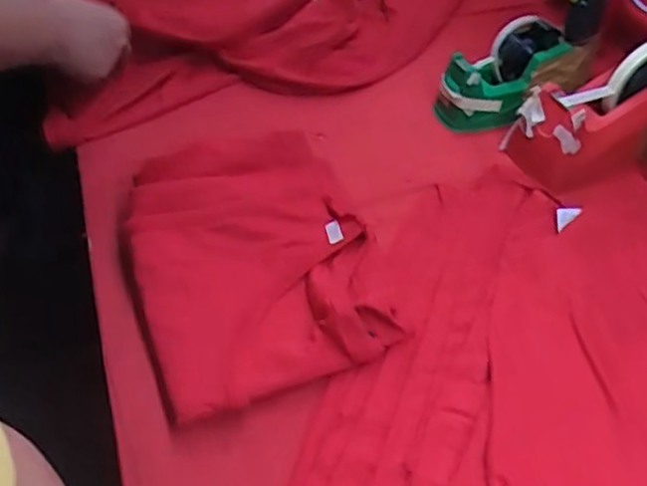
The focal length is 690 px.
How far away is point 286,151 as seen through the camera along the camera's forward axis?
0.666 meters

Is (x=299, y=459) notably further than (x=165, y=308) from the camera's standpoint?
No

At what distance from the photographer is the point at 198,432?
51.5cm

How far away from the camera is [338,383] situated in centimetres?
53.7

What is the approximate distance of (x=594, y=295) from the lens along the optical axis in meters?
0.589

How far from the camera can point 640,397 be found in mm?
536

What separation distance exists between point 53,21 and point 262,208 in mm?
323

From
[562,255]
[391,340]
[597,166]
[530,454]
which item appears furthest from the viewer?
[597,166]

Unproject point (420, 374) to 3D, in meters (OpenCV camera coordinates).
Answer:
(0.076, 0.104, 0.543)

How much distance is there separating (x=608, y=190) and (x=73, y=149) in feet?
1.797

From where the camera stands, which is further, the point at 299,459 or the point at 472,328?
the point at 472,328

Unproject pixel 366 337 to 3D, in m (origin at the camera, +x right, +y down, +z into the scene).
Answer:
(0.035, 0.075, 0.551)

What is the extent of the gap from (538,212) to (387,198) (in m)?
0.143

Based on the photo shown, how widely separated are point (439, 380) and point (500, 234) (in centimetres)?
16.7

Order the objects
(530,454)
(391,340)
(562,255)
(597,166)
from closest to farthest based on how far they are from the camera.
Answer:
(530,454)
(391,340)
(562,255)
(597,166)

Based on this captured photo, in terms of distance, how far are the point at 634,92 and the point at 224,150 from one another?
40.6 centimetres

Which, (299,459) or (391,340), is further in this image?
(391,340)

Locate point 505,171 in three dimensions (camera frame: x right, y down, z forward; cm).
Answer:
(17.9, -7.0, 68.3)

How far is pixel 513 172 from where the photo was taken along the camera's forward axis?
2.220 ft

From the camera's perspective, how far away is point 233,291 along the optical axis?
584 millimetres

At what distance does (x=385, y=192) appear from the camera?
68.7cm

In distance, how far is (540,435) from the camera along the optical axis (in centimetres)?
51.3

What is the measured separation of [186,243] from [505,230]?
0.290m
